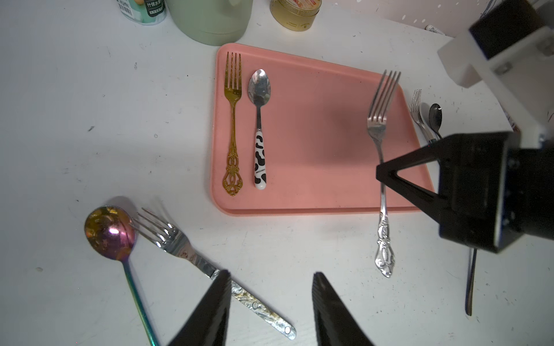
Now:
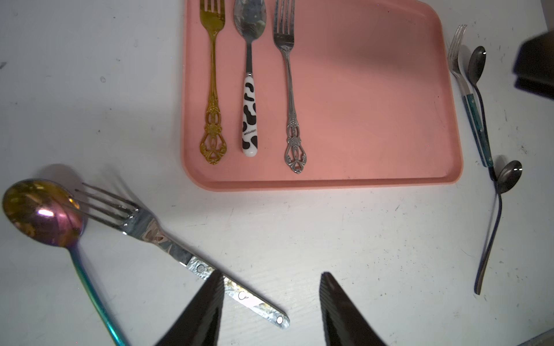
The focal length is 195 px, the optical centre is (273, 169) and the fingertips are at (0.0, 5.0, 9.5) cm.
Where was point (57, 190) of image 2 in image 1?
[123, 214]
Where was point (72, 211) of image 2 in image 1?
[130, 230]
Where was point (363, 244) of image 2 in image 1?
[357, 264]
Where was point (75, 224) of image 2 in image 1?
[130, 241]
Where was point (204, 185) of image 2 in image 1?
[226, 211]
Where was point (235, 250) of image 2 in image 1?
[249, 266]
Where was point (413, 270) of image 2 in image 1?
[404, 289]
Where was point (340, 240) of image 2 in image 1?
[336, 259]
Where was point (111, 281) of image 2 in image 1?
[151, 290]
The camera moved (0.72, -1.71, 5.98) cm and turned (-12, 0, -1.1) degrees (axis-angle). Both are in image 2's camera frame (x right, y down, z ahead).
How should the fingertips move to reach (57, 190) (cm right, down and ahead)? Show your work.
Match in image 1: (123, 214)
Lens distortion: small
Corrected for the turn = (123, 214) rotated by (12, 0, 1.1) degrees = (126, 170)
Parallax in x = 126 - 57 = 69 px
Pixels from centre = 126 - 273 = -147 px
Depth = (focal length * move right - pixels from centre * move ahead) / parallax = (195 * 0.72 - (-147) * 5.98) / 69 = (140.4 - (-879.06)) / 69 = 1019.46 / 69 = 14.8 cm
Right of the camera = (x - centre x) * depth / focal length = (57 - 273) * 14.8 / 195 = -16.4 cm
Down from the camera = (y - centre y) * depth / focal length = (190 - 169) * 14.8 / 195 = 1.6 cm
Offset = (right, down, depth) - fingertips = (-16.4, 1.6, 14.8) - (0.0, 5.0, 9.5) = (-16.4, -3.4, 5.3) cm
Between the fingers? no
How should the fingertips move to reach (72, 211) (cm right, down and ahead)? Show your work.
Match in image 1: (130, 230)
Lens distortion: small
Corrected for the turn = (130, 230) rotated by (12, 0, 1.1) degrees = (135, 185)
Parallax in x = 135 - 72 = 63 px
Pixels from centre = 135 - 273 = -138 px
Depth = (focal length * move right - pixels from centre * move ahead) / parallax = (195 * 0.72 - (-138) * 5.98) / 63 = (140.4 - (-825.24)) / 63 = 965.64 / 63 = 15.3 cm
Right of the camera ≈ -15.9 cm
Down from the camera ≈ 3.1 cm
Offset = (right, down, depth) - fingertips = (-15.9, 3.1, 15.3) - (0.0, 5.0, 9.5) = (-15.9, -1.9, 5.8) cm
Between the fingers? no
